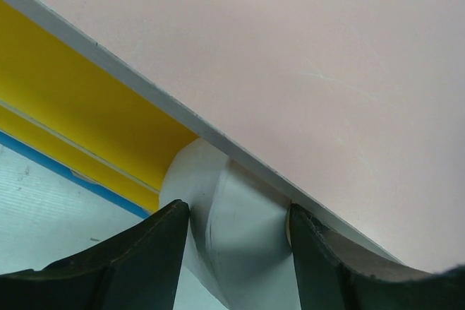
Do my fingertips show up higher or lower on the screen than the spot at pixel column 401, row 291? higher
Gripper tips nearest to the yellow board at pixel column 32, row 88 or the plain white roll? the plain white roll
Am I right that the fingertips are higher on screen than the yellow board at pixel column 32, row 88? no
